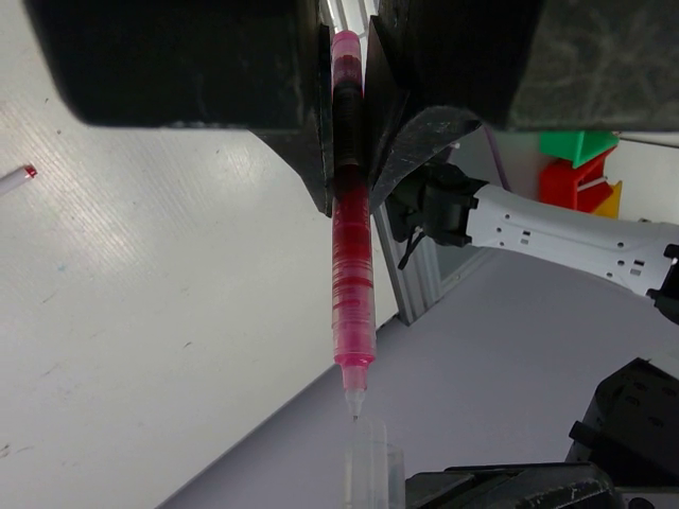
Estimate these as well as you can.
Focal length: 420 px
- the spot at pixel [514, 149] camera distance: 29.3 in
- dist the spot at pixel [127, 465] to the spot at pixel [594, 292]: 30.8 in
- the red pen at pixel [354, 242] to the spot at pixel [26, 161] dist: 14.7 in
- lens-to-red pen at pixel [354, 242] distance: 3.8 in
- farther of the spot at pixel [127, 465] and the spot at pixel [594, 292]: the spot at pixel [594, 292]
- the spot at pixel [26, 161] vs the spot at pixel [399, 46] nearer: the spot at pixel [399, 46]
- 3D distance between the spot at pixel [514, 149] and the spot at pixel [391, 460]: 30.5 in
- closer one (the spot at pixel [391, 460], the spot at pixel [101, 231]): the spot at pixel [391, 460]
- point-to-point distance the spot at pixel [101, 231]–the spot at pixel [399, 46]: 16.5 in
